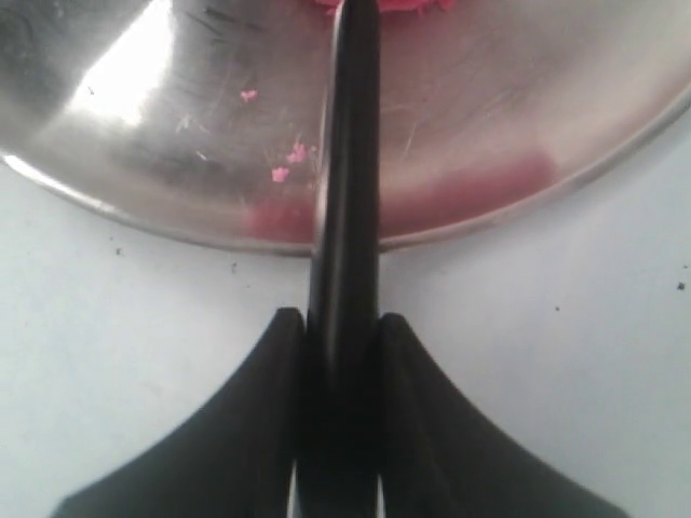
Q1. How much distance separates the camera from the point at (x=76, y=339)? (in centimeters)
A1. The point at (x=76, y=339) sits about 14.3 cm away.

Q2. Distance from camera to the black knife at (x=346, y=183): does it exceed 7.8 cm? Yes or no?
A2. yes

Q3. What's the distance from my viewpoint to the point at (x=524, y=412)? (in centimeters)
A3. Depth: 13.9 cm.

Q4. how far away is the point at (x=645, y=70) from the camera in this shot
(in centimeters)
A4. The depth is 14.1 cm.

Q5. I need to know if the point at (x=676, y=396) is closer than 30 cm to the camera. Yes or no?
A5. yes

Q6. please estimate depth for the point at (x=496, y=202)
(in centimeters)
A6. It's roughly 14.0 cm from the lens.

